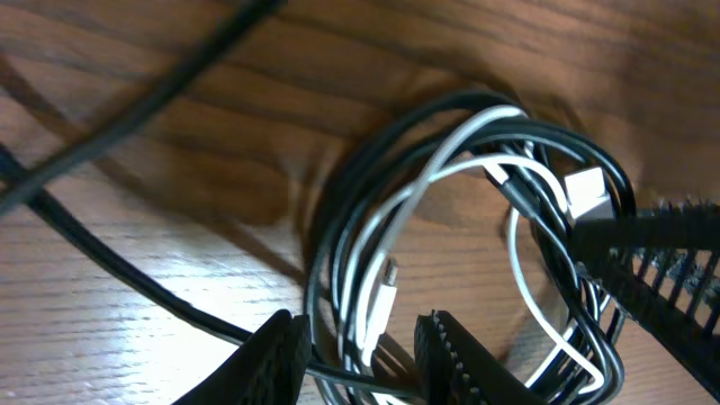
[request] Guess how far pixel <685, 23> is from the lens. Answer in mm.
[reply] 160 mm
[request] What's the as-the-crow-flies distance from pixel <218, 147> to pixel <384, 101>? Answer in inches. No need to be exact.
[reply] 2 in
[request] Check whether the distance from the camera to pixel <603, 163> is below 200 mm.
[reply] yes
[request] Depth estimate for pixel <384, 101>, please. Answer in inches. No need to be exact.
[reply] 5 in
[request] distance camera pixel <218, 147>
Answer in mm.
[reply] 108 mm
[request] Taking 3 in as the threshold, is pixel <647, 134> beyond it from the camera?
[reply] yes
